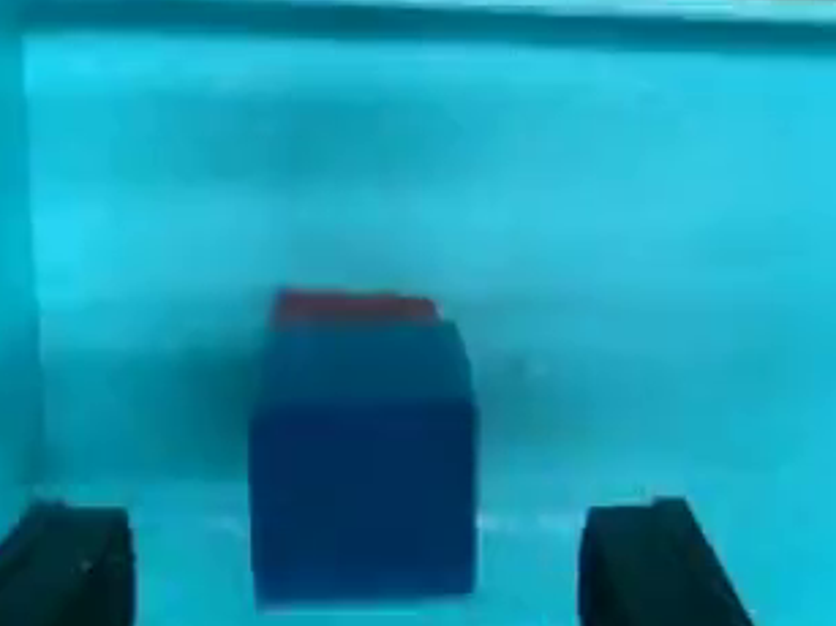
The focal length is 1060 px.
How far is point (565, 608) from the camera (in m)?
0.350
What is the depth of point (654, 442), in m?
0.336
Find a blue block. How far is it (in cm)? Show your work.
Pixel: (363, 423)
Edges: (251, 462), (475, 462)
Span in the image = 475 − 251 = 224 px
Actual span ≈ 4.8 cm
Distance from the camera = focal length × actual span / span in the image = 1060 × 4.8 / 224 = 22.7 cm
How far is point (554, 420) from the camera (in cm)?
33.2
